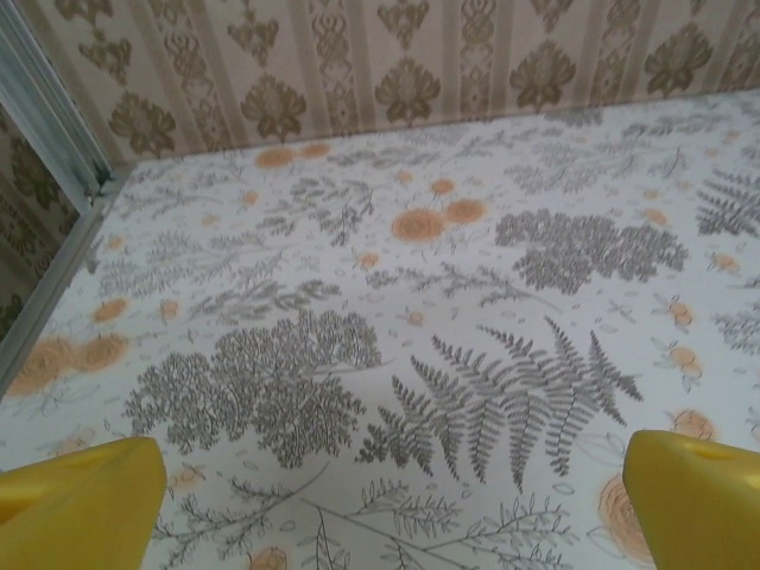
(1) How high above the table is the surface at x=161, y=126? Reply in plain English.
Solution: Its height is 20 mm.
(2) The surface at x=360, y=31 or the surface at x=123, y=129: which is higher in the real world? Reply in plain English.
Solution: The surface at x=360, y=31 is higher.
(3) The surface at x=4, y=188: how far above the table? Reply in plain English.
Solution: Its height is 29 mm.
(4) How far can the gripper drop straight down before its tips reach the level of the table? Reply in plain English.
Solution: The tips are 144 mm up.
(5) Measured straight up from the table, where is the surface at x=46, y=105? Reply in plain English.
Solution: Its height is 65 mm.
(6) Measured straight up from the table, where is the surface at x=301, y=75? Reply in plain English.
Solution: Its height is 53 mm.
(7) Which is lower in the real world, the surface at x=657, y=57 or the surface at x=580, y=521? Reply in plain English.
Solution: It's the surface at x=580, y=521.
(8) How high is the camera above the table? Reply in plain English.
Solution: It's 235 mm up.
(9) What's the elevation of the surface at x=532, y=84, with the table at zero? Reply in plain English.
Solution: It's 16 mm up.
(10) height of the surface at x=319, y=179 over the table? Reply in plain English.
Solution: It's 0 mm up.
